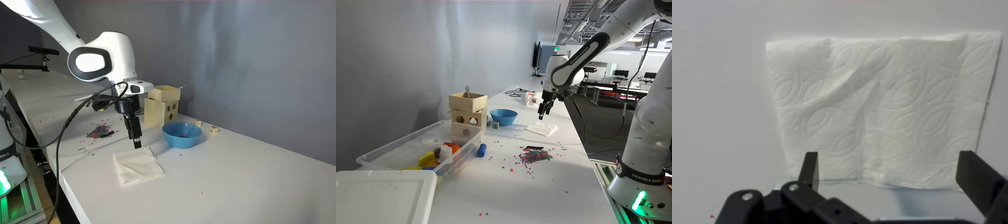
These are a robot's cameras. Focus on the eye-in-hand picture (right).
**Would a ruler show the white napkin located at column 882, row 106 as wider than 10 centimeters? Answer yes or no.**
Yes.

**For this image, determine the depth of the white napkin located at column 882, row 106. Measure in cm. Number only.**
22.5

